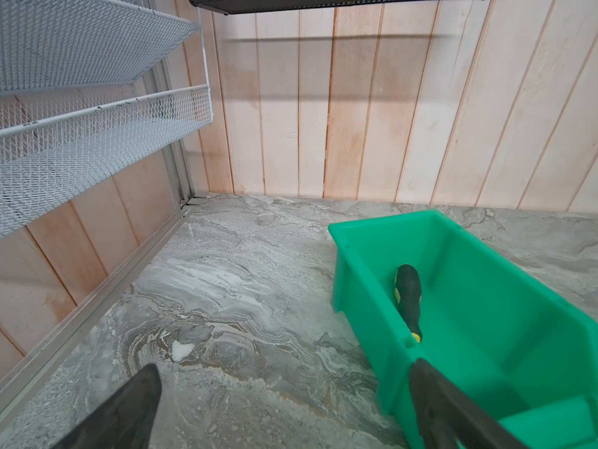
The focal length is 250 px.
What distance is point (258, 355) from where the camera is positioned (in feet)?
0.728

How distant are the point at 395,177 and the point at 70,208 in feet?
1.651

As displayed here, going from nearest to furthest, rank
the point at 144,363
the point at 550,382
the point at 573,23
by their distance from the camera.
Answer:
the point at 550,382 < the point at 144,363 < the point at 573,23

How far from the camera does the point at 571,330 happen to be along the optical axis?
169 millimetres

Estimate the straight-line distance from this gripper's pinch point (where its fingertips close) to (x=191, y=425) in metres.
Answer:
0.140

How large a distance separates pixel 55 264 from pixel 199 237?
6.69 inches

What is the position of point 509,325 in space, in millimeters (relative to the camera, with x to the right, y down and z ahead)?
(163, 73, 204)

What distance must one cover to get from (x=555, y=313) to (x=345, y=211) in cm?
27.6

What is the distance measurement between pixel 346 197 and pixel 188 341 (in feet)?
1.216

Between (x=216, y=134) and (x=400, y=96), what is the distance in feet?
1.076

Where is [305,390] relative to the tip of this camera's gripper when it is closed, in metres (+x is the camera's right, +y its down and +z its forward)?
(0.011, 0.071, 0.107)

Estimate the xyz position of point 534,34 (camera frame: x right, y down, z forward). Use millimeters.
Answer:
(322, -243, 368)

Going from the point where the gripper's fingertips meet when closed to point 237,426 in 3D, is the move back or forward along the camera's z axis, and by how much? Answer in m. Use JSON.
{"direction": "forward", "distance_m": 0.085}

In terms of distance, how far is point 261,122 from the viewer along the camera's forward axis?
45.7 centimetres

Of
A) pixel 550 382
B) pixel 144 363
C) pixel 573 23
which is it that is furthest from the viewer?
pixel 573 23

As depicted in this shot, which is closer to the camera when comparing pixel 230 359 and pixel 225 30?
pixel 230 359

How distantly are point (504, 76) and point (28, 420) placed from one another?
650mm

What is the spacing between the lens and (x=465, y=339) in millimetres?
236

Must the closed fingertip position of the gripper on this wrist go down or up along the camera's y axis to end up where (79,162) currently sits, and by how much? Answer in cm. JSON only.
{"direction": "up", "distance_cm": 9.5}

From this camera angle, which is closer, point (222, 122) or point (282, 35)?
point (282, 35)

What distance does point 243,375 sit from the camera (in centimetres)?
20.7

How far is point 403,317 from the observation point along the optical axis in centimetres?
23.9

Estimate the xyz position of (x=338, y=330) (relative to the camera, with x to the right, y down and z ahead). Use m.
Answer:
(0.037, 0.096, 0.243)

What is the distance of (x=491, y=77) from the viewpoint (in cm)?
39.4

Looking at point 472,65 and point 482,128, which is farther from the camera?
point 482,128

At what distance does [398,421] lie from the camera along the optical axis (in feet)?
0.592

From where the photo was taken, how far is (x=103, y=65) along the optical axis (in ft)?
0.890
